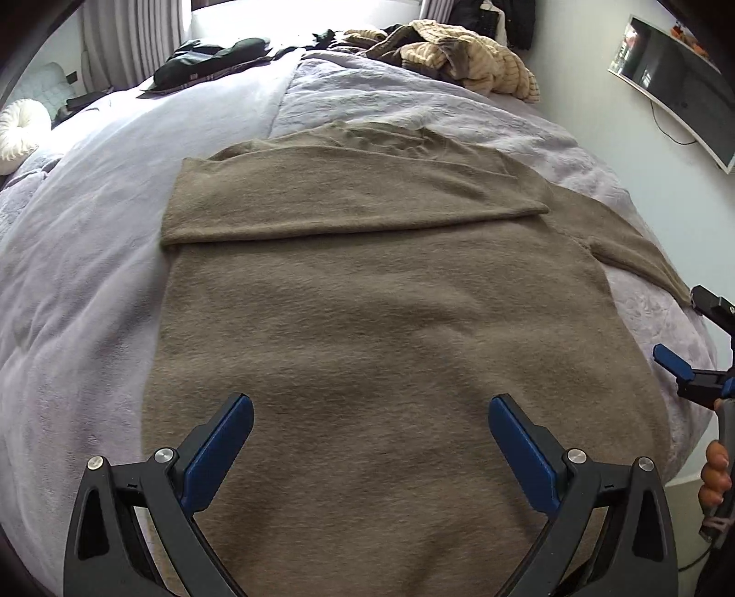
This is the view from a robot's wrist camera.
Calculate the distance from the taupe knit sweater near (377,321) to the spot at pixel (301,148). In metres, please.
Approximately 0.21 metres
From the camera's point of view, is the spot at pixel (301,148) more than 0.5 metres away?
No
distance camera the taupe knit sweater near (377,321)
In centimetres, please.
Approximately 18 centimetres
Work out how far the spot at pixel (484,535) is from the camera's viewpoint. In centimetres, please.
Approximately 10 centimetres
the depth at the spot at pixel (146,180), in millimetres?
Approximately 234 millimetres
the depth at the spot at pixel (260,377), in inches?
Approximately 6 inches
